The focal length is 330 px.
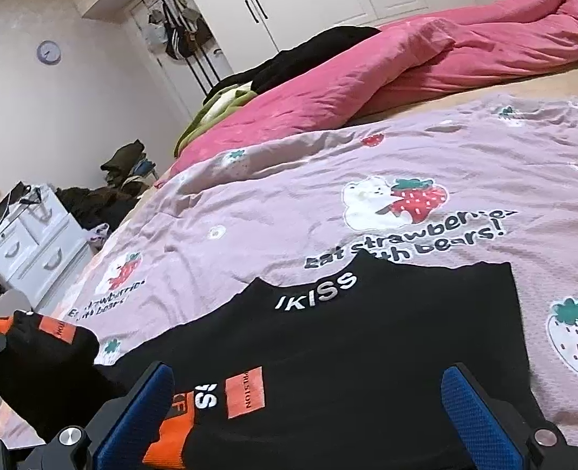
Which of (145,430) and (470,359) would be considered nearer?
(145,430)

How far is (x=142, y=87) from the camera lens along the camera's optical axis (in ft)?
9.21

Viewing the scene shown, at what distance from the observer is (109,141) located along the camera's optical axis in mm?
2305

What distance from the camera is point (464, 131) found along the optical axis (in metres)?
0.50

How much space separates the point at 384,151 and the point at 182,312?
0.43 meters

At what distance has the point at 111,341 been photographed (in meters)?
0.45

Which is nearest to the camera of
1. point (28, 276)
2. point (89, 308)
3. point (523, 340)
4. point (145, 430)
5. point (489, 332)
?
point (145, 430)

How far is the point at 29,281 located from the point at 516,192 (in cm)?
174.4

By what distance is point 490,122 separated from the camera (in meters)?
0.49

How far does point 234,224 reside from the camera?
0.57 metres

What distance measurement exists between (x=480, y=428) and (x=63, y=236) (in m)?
1.85

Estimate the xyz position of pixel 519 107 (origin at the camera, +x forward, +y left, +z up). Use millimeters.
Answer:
(480, -422, 255)

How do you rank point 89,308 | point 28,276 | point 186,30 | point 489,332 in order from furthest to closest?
point 186,30
point 28,276
point 89,308
point 489,332

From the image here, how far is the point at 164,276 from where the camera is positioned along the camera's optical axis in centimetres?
52.8

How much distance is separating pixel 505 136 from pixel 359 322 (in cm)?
40.2

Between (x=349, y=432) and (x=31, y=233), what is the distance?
1.71 metres

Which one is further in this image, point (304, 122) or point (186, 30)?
point (186, 30)

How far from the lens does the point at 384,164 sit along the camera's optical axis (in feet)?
1.71

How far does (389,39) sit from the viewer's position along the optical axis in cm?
73.4

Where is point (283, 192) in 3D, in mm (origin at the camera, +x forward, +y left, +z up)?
(578, 9, 74)

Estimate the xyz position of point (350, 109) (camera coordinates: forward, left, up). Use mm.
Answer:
(748, -143, 303)

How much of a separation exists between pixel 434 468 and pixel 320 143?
64.5 centimetres
